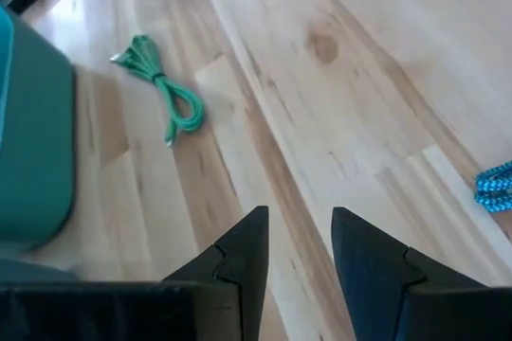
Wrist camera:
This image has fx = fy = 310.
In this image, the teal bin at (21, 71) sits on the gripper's left.
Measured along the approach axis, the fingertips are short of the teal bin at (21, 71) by 21 centimeters.
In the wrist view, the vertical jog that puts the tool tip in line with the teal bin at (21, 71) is 5 centimeters up.
